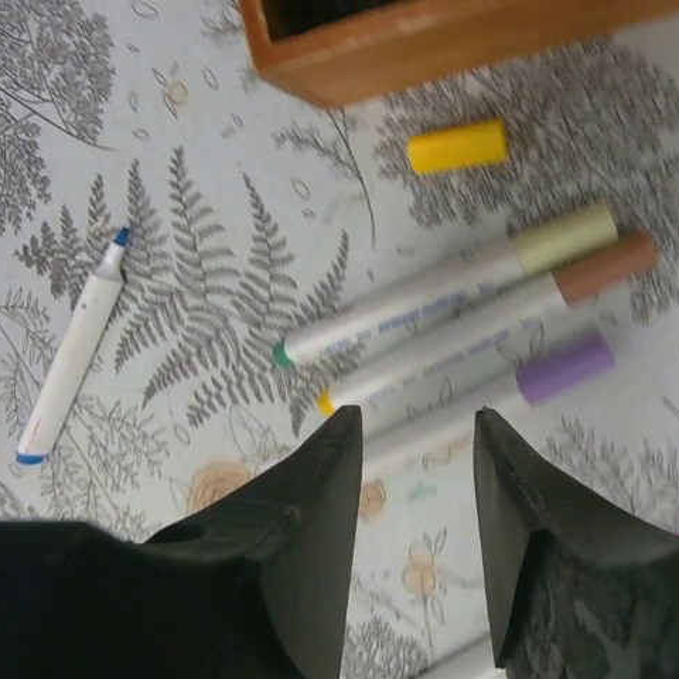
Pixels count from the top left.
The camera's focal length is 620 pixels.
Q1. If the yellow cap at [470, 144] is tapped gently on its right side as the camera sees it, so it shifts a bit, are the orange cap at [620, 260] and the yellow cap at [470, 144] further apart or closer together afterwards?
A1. Further apart.

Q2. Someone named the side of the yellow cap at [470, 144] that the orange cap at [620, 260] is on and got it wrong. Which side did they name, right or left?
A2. Left.

